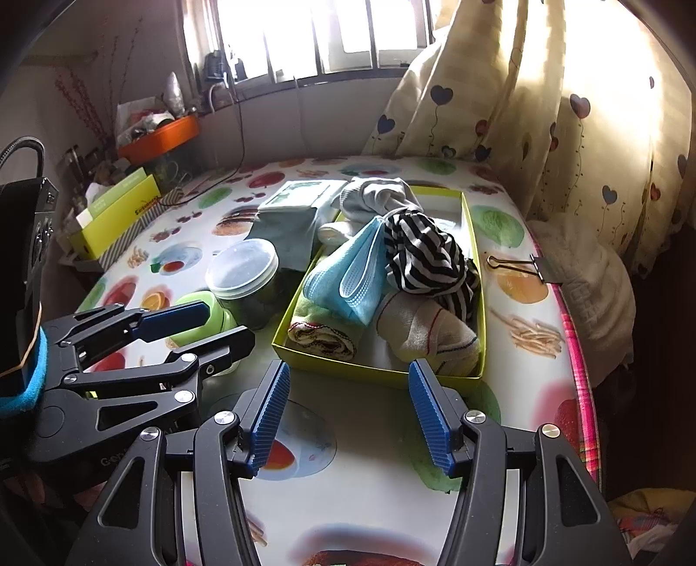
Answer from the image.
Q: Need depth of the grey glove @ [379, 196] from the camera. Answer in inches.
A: About 9.1 in from the camera.
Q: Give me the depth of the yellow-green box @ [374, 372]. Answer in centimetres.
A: Depth: 17.0 cm.
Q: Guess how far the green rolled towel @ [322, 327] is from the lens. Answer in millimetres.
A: Maybe 187 mm.
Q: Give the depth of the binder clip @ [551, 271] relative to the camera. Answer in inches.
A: I'd say 9.9 in.
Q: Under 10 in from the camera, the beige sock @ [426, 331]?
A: yep
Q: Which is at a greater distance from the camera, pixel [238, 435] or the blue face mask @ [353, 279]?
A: Farther: the blue face mask @ [353, 279]
